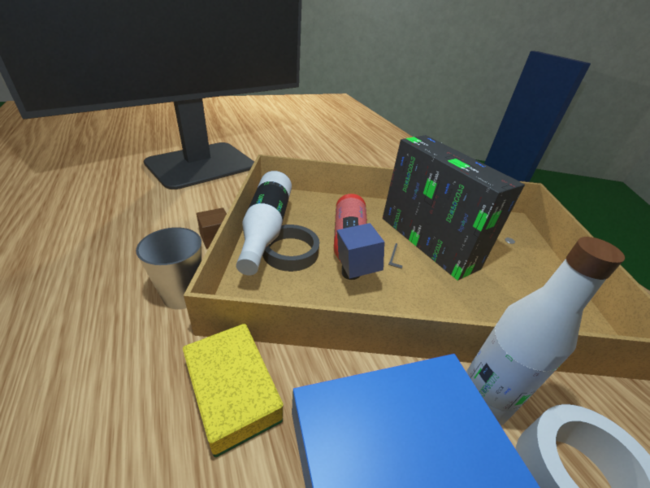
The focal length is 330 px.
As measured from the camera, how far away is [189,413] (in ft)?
1.143

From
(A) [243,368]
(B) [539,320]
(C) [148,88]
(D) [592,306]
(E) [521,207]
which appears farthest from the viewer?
(E) [521,207]

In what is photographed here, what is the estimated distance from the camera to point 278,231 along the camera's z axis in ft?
1.696

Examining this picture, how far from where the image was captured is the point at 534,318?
280mm

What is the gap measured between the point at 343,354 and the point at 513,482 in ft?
0.677

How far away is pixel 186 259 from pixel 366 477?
295 mm

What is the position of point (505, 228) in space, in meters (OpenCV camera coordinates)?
(0.374, -0.033, 0.681)

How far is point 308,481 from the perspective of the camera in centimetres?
28.2

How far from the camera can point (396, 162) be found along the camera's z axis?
58.9 cm

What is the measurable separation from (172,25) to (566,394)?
2.779 ft

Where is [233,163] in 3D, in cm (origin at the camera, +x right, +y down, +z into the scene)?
(-21.9, -19.2, 78.9)

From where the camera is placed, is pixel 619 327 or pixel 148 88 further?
pixel 148 88

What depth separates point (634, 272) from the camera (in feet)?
7.062

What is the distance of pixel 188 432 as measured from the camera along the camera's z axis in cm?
33.4

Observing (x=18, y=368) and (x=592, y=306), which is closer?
(x=18, y=368)

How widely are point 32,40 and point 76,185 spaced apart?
0.265 meters

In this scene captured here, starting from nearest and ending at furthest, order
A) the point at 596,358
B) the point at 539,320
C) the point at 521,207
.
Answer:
the point at 539,320
the point at 596,358
the point at 521,207

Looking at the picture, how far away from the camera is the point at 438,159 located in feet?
1.677

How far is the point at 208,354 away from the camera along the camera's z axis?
36.3 cm

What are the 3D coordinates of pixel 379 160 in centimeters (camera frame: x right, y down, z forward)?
(15.0, -22.8, 90.1)

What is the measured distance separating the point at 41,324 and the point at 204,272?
214mm

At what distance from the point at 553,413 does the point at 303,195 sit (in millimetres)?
547

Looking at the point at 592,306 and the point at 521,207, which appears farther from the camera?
the point at 521,207
